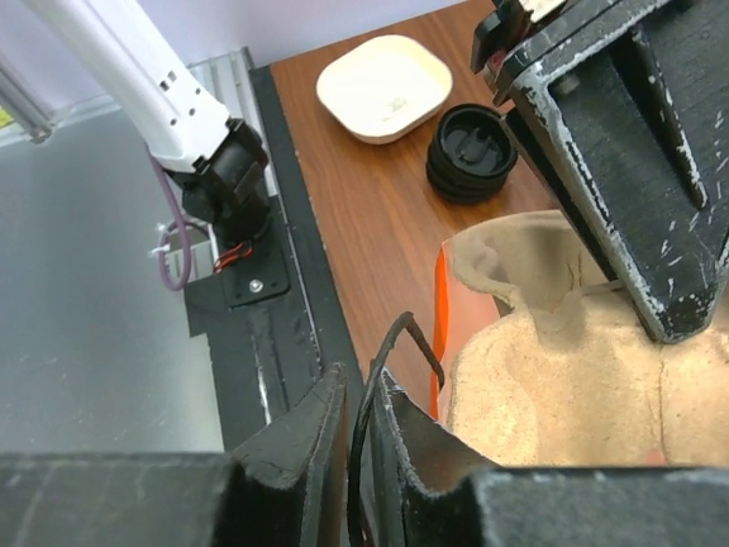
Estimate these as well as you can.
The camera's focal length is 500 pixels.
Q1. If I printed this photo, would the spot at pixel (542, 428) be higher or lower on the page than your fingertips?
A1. In the photo, the spot at pixel (542, 428) appears lower than the fingertips.

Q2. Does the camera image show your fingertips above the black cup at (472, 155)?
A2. Nope.

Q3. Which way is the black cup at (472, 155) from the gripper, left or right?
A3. Right, that's it.

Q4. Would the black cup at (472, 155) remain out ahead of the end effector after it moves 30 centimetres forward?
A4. yep

